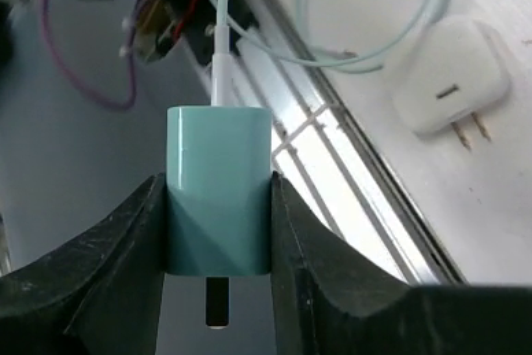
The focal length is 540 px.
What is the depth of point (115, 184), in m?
0.565
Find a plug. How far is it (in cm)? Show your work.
Position in the image: (451, 74)
Edge pixels: (393, 103), (503, 65)
Span in pixels = √((503 - 393)² + (103 - 65)²) = 116 px
Real span ≈ 6.7 cm
Depth = focal length · real span / span in pixels = 540 · 6.7 / 116 = 31.2 cm
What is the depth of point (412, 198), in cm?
33.7
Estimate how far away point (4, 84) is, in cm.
80.4
